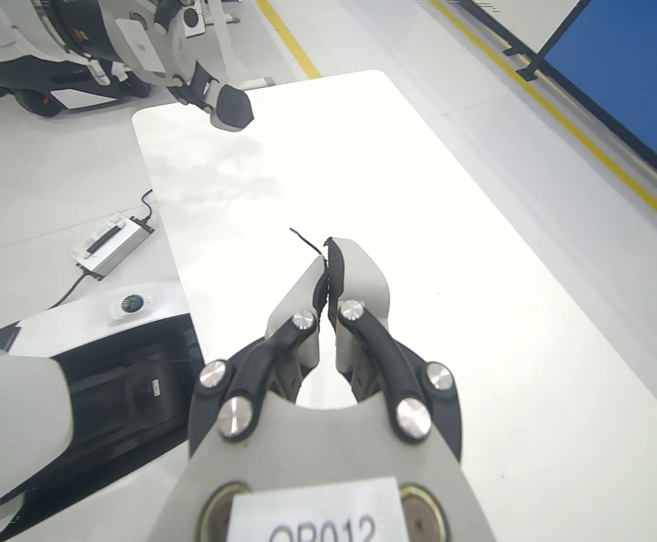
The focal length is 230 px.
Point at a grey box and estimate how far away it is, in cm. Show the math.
Location: (109, 247)
Edge pixels: (98, 229), (124, 258)
Size in pixels = √((124 − 98)² + (258 − 229)²) = 39 px
Real size ≈ 15.6 cm
Depth = focal length × real size / size in pixels = 230 × 15.6 / 39 = 92.0 cm
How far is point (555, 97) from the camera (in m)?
1.628
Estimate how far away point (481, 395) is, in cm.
33.1
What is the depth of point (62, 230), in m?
1.048
